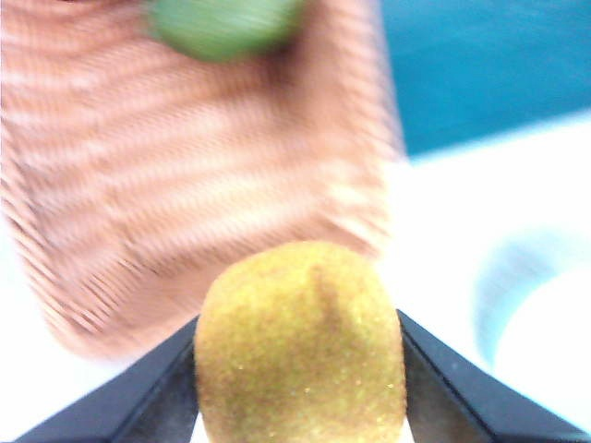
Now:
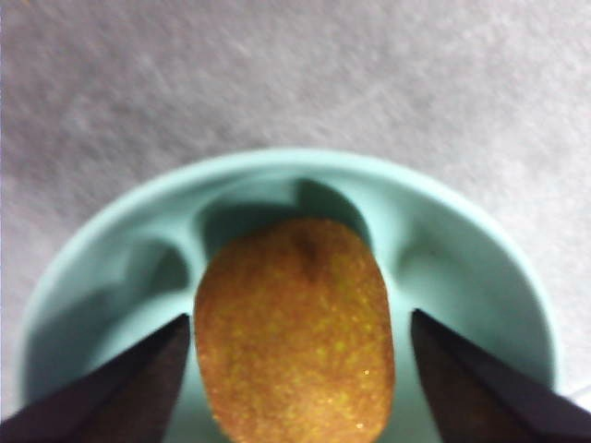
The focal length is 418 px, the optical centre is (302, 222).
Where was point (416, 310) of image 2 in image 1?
on the gripper
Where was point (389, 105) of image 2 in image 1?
out of view
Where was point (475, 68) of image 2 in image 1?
out of view
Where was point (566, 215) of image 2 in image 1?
out of view
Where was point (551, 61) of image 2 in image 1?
out of view
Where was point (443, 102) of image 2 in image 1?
out of view
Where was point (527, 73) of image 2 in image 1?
out of view
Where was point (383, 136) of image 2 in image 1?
out of view
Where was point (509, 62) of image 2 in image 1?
out of view
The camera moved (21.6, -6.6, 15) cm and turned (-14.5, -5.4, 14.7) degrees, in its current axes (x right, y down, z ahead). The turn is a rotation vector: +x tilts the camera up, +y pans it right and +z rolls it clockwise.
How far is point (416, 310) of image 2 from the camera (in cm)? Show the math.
Same point in image 1: it moves with the camera, so can't triangulate
Estimated depth ≈ 11.9 cm
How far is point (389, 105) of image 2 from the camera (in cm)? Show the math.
Same point in image 1: out of view, so can't triangulate
Estimated depth ≈ 12.9 cm
